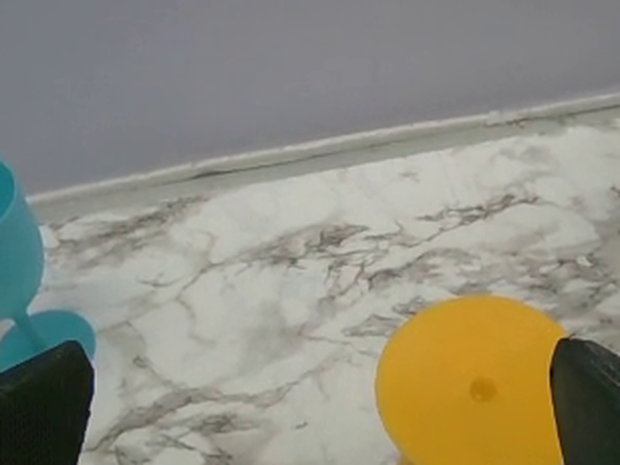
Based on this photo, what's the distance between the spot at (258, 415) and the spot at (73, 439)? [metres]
0.407 m
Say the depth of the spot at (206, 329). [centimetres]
58.6 cm
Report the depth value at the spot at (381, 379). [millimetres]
276 mm
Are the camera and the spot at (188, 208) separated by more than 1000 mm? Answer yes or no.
no
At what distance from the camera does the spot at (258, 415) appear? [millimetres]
537 mm
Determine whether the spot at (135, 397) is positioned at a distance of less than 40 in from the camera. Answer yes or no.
yes
